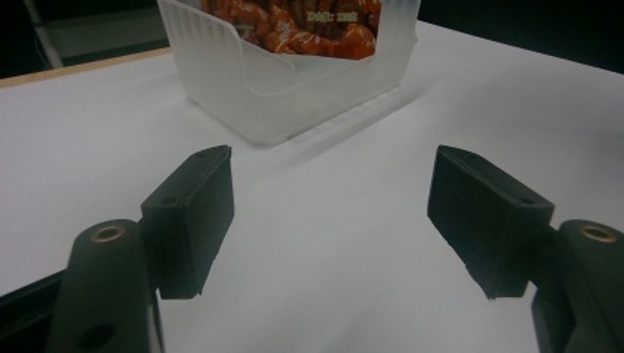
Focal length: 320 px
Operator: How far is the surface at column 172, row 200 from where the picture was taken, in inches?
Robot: 2.8 inches
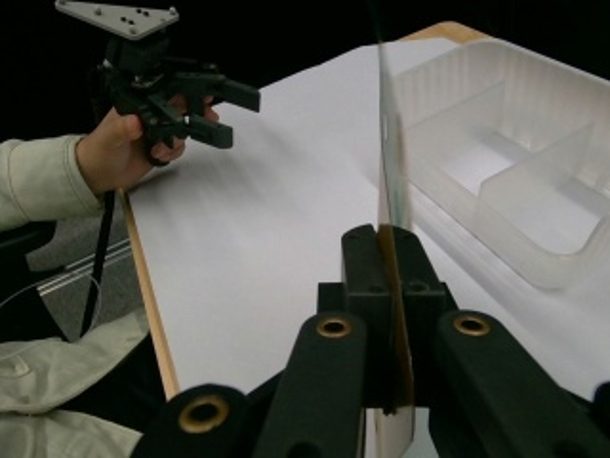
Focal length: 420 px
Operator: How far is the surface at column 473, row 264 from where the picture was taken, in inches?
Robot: 13.2 inches
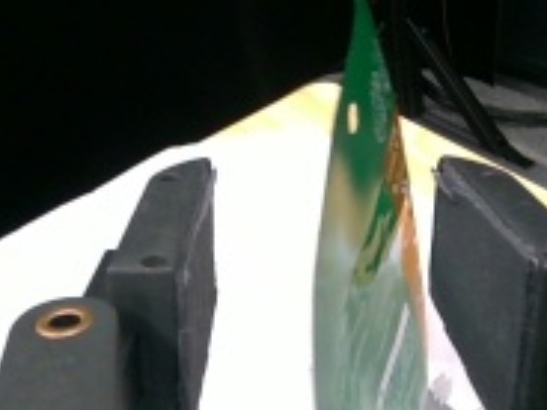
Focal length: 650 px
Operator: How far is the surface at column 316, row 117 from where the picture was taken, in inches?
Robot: 22.9 inches
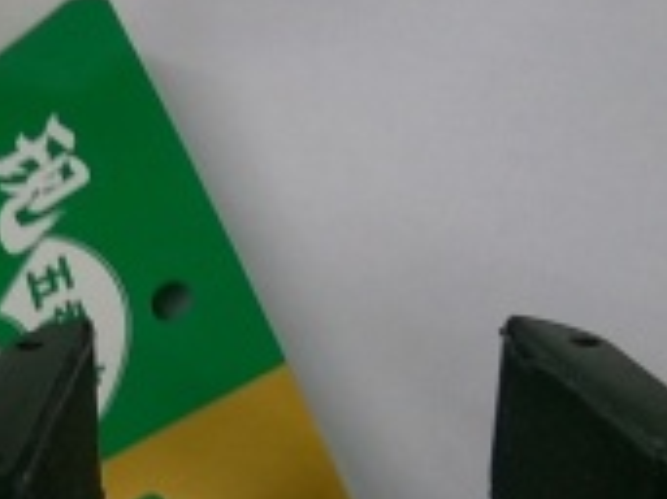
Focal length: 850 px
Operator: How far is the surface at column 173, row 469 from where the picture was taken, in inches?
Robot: 5.0 inches
